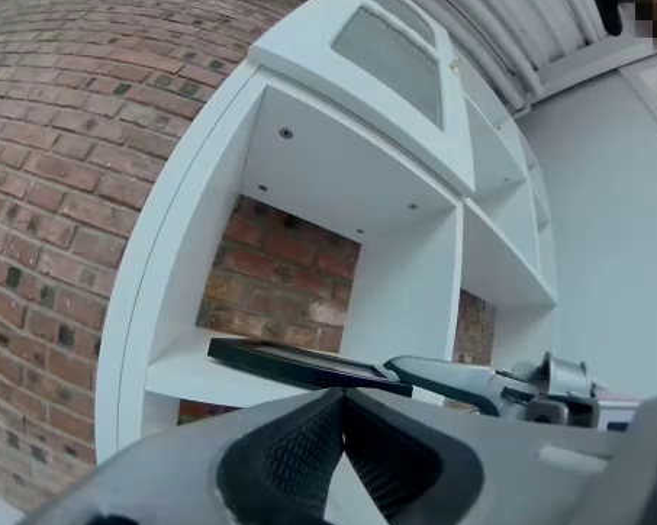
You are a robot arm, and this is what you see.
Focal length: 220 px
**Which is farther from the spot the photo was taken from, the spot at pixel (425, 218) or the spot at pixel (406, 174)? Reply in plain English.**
Farther: the spot at pixel (425, 218)

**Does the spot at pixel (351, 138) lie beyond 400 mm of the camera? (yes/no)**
no

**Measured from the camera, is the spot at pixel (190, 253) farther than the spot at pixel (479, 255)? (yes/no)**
no

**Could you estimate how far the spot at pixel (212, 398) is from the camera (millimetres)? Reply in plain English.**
The spot at pixel (212, 398) sits about 105 mm away.

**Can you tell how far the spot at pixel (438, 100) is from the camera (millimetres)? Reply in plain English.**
Around 268 mm.

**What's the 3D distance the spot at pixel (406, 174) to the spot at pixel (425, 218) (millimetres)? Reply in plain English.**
Approximately 90 mm.

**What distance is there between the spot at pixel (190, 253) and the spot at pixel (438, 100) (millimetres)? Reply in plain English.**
roughly 373 mm

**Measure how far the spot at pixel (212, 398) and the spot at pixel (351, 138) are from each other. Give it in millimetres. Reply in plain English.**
242 mm

